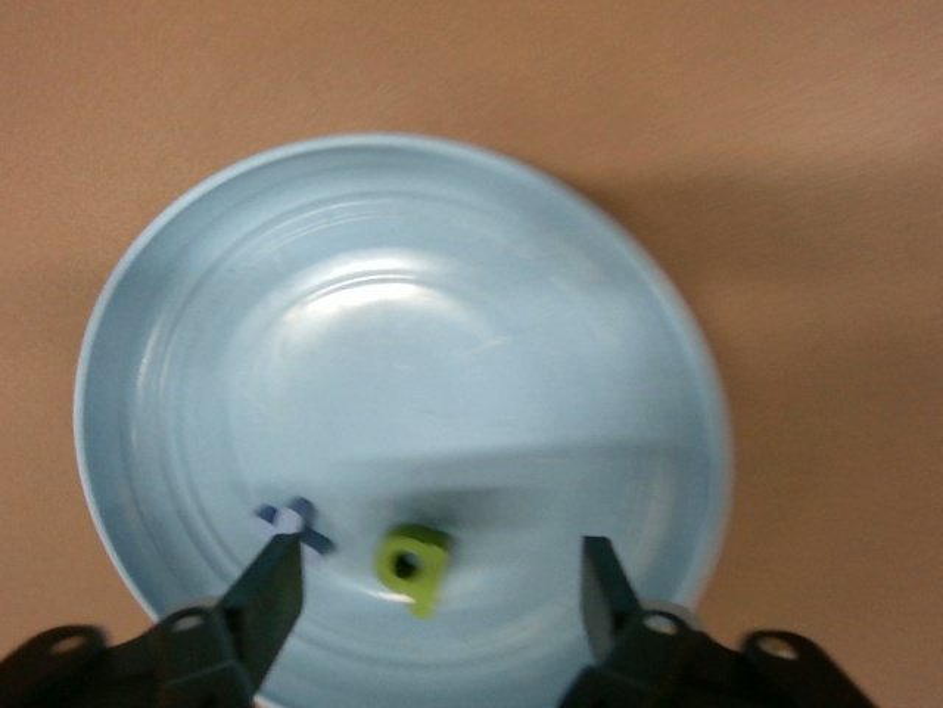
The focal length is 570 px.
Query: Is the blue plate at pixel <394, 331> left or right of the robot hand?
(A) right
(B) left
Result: (B)
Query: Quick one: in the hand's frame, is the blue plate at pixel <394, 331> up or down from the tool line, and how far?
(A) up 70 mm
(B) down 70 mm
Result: (A)
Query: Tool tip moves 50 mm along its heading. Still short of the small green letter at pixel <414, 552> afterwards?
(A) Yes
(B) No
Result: (B)
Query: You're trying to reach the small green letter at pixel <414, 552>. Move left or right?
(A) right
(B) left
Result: (B)
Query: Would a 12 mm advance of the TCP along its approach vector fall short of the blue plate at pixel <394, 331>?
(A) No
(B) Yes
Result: (B)
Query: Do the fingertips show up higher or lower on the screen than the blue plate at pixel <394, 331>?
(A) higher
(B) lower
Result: (B)
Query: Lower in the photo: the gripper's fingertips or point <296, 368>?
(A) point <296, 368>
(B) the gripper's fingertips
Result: (B)
